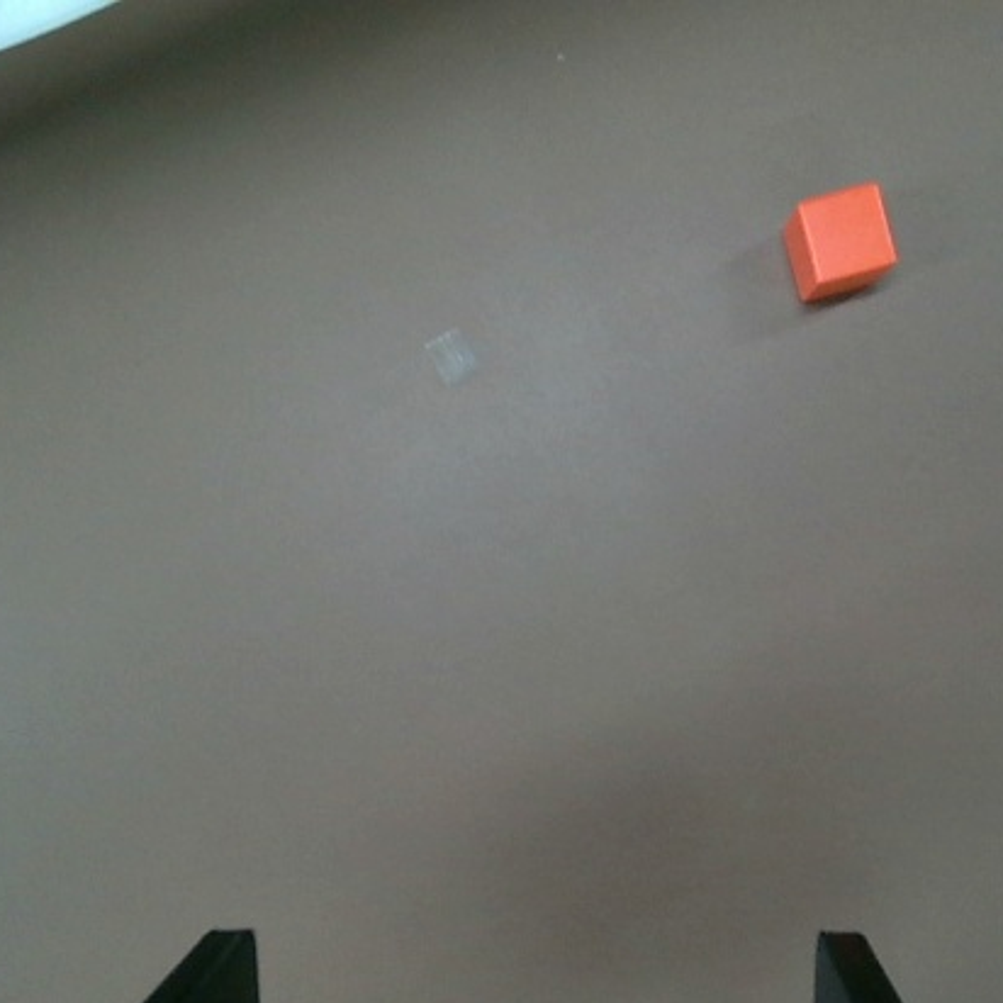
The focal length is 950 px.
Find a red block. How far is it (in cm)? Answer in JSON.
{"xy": [838, 232], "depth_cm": 54.2}
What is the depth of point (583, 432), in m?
0.60
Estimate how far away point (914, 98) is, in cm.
58.2
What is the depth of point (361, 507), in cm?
60.5
